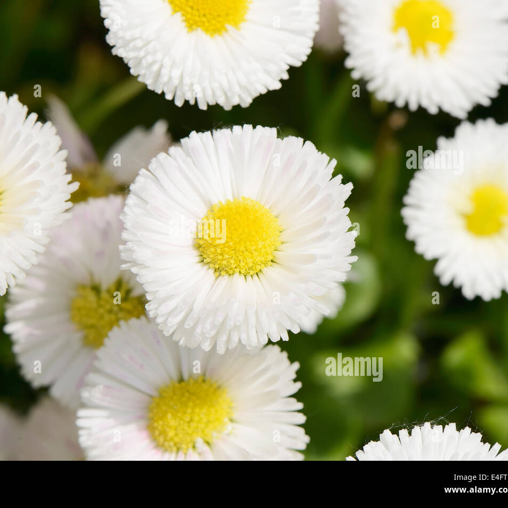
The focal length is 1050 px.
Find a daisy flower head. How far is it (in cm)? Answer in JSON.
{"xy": [237, 237], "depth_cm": 14.2}
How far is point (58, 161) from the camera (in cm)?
14.7
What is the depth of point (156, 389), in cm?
15.3
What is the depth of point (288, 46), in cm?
15.4
